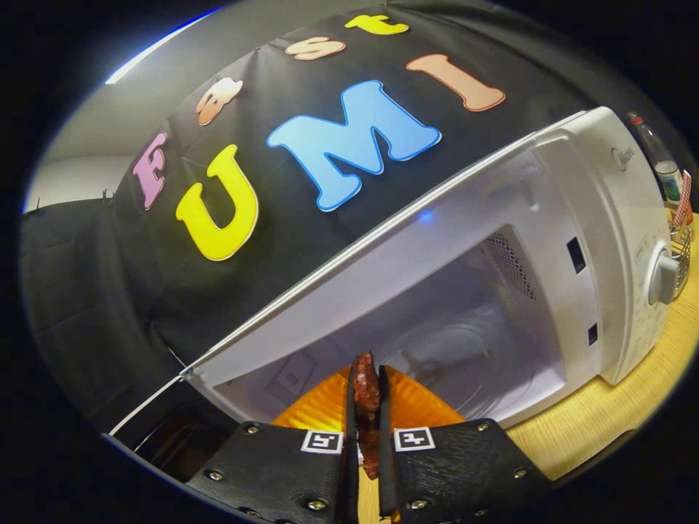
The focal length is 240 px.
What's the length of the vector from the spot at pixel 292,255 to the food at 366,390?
46.2 centimeters
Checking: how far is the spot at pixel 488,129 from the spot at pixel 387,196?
30.5 centimeters
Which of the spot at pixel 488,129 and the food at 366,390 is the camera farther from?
the spot at pixel 488,129
